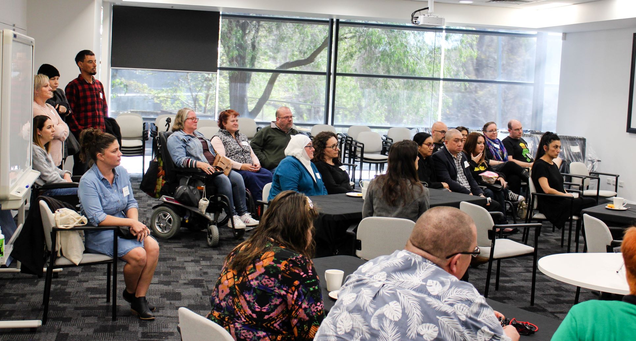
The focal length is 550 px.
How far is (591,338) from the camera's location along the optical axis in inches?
57.7

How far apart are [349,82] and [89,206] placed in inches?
303

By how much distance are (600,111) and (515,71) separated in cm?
204

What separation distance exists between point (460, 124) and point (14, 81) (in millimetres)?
9222

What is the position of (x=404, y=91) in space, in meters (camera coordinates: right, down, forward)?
(1.71, -1.55, 10.80)

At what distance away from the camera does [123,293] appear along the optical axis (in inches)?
147

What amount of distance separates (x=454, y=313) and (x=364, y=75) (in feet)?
31.2

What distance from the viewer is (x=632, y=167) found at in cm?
890

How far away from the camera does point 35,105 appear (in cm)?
475

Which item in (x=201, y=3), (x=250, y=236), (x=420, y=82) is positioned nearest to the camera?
(x=250, y=236)

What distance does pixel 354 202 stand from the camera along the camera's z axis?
4492 mm

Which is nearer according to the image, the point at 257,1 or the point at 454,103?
the point at 257,1

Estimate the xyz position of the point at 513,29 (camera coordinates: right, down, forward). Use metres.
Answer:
(3.64, -2.64, 10.27)

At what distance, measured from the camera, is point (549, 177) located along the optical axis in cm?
586

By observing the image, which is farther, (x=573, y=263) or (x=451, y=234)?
(x=573, y=263)

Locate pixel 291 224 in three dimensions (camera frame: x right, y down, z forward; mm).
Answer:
(-102, 206, 2096)

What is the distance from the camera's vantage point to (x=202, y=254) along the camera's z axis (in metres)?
5.11

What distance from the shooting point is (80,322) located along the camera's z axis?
11.2 feet

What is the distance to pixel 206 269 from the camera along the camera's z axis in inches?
183

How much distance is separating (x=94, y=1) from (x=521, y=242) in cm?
668

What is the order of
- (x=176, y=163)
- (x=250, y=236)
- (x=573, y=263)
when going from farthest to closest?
(x=176, y=163), (x=573, y=263), (x=250, y=236)

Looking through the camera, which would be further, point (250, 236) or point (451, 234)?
point (250, 236)

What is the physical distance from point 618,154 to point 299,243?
344 inches
